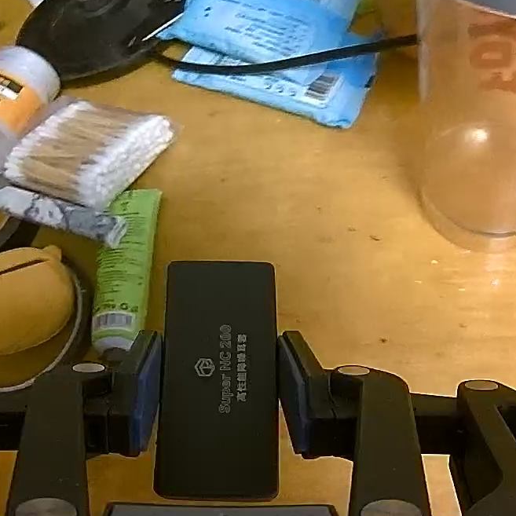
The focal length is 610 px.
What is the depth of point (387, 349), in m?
0.250
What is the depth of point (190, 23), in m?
0.358
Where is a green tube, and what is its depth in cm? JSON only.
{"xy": [123, 272], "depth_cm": 28.1}
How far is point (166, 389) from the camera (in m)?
0.125
